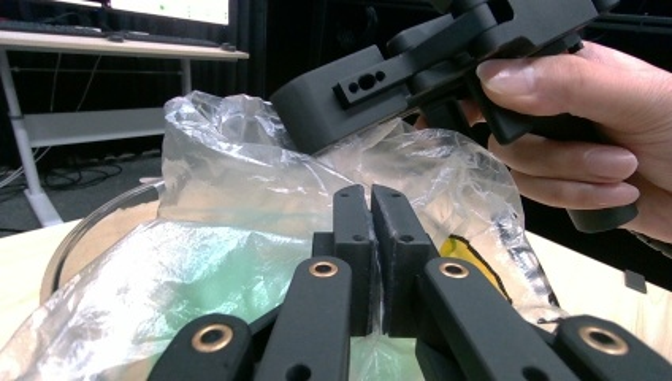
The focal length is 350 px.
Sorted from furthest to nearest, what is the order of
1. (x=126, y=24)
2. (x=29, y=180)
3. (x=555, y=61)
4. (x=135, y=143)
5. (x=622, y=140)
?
(x=135, y=143)
(x=126, y=24)
(x=29, y=180)
(x=622, y=140)
(x=555, y=61)

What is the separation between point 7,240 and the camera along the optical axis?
1.167ft

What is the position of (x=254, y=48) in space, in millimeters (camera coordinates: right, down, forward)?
(-572, -995, 2400)

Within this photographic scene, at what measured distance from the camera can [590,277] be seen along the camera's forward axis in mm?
440

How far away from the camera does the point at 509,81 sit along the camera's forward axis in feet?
0.422

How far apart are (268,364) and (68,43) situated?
1.712m

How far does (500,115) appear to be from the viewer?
0.469 feet

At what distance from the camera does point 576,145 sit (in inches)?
6.11

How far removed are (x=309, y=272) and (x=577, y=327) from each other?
47 mm

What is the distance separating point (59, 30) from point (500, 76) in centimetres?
183.0

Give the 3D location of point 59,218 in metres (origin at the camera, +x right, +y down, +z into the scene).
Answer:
(-1.205, 0.120, 1.486)

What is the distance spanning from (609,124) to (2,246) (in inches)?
19.81

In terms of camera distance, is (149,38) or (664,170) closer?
(664,170)

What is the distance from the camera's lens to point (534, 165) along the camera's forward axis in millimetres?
167

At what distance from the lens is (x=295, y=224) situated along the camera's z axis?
0.129 m

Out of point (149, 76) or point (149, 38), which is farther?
point (149, 76)

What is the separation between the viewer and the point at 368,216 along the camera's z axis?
9.2 centimetres
